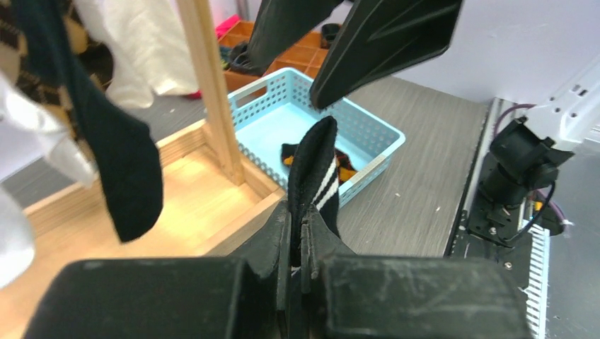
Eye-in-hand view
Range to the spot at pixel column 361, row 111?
That's 543 mm.
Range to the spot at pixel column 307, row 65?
That's 697 mm.
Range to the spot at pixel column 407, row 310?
That's 31 mm.
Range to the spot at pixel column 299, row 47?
That's 764 mm.
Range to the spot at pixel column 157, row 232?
That's 464 mm.
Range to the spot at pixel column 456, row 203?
That's 516 mm.
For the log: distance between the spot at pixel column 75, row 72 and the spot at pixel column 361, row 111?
Close to 443 mm.
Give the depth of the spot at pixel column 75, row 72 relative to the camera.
That's 172 mm.
